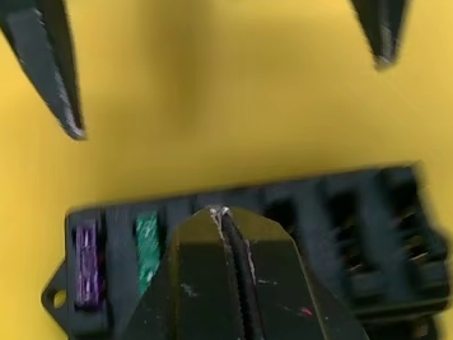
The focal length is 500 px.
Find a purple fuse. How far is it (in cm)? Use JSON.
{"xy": [90, 280], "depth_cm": 11.6}
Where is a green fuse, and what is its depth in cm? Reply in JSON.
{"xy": [146, 229], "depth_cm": 12.2}
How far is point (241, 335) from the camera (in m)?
0.061
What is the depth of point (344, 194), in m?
0.123
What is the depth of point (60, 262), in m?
0.148
